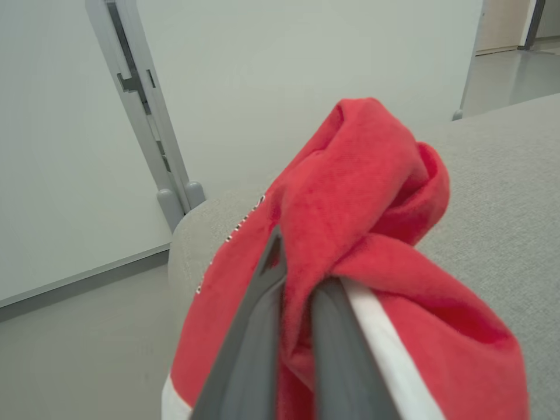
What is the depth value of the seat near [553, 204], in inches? approximately 12.0 inches
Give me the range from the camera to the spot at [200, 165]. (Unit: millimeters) approximately 744 millimeters
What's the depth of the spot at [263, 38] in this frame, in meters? approximately 0.669 meters
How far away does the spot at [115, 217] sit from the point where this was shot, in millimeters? approximately 715 millimeters
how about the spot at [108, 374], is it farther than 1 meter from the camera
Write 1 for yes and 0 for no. 0
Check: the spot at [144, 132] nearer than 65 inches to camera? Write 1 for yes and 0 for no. 1
